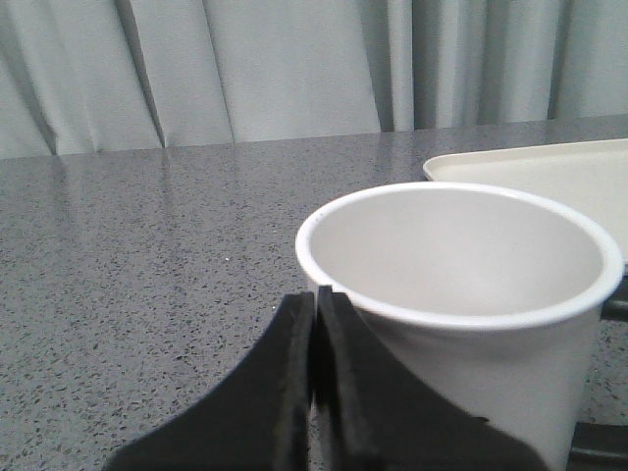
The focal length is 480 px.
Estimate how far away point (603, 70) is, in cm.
61.0
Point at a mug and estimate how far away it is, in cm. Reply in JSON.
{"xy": [483, 284], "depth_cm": 18.1}
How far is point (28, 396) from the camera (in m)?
0.22
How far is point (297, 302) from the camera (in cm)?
11.2
